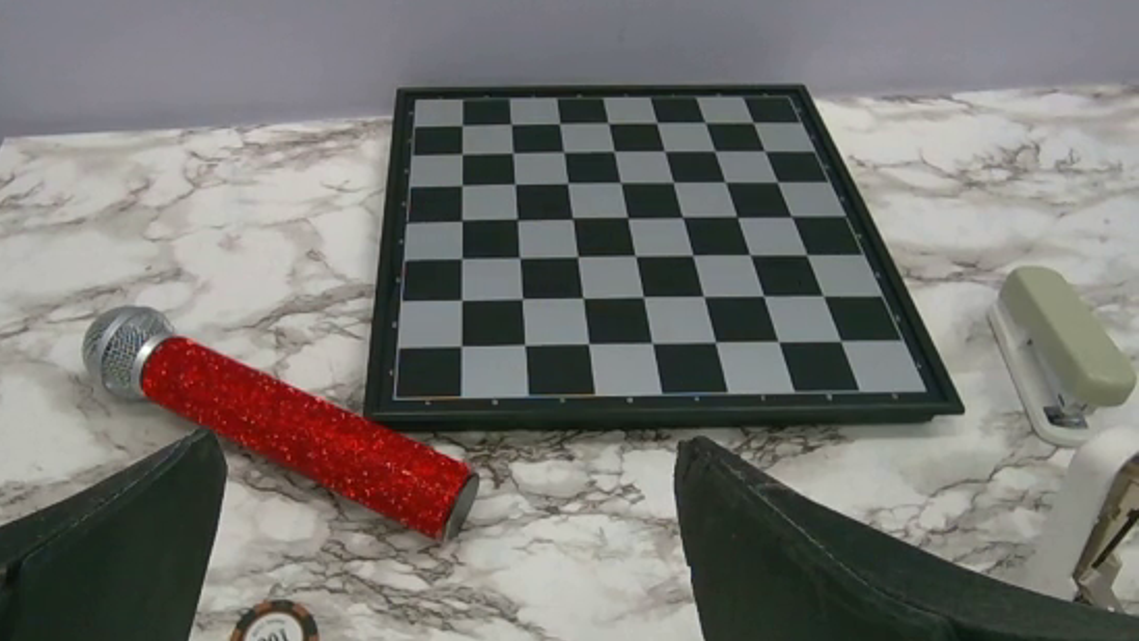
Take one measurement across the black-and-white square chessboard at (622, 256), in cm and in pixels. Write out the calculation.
Real span ≈ 31.3 cm
Opposite edges: (380, 259), (886, 253)
Span in pixels = √((886 − 380)² + (259 − 253)²) = 506 px
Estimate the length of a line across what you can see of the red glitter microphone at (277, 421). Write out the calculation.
Real span ≈ 3.6 cm
Opposite edges: (262, 453), (294, 388)
Span in pixels = √((294 − 262)² + (453 − 388)²) = 72 px
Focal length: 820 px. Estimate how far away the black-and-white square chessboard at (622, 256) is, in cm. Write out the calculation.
Distance from the camera = focal length × real span ÷ span in pixels = 820 × 31.3 ÷ 506 = 50.7 cm
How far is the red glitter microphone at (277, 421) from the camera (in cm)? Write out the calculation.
Distance from the camera = focal length × real span ÷ span in pixels = 820 × 3.6 ÷ 72 = 41.0 cm
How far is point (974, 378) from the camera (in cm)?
46.3
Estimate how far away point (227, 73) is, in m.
0.614
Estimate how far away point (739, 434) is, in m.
0.439
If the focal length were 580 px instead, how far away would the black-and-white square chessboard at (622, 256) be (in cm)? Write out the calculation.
Distance from the camera = focal length × real span ÷ span in pixels = 580 × 31.3 ÷ 506 = 35.9 cm
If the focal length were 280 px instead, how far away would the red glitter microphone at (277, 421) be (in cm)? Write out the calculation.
Distance from the camera = focal length × real span ÷ span in pixels = 280 × 3.6 ÷ 72 = 14.0 cm
